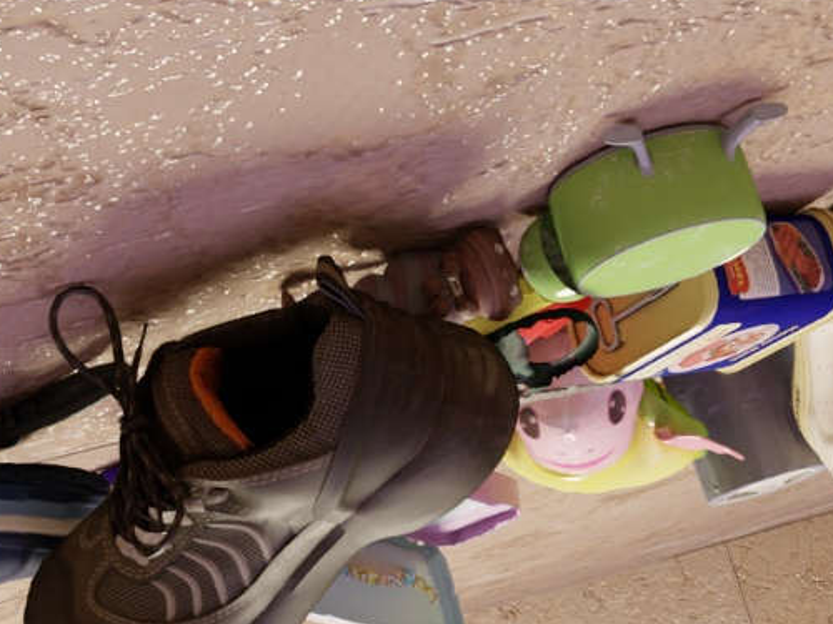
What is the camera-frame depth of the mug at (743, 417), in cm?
97.8
